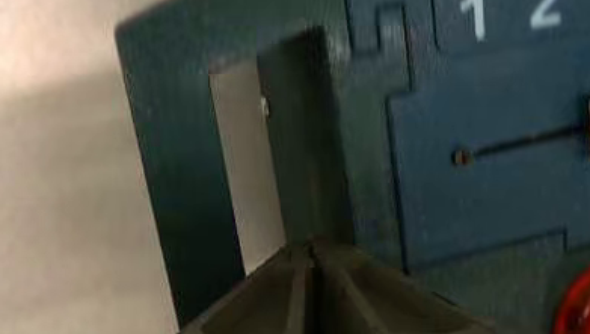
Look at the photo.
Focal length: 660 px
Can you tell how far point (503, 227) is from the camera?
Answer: About 13.8 cm.
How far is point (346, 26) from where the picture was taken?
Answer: About 11.9 cm.
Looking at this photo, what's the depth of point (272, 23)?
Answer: About 11.7 cm.
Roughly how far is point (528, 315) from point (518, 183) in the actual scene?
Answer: About 3.1 cm.
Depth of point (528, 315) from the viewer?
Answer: About 14.6 cm.
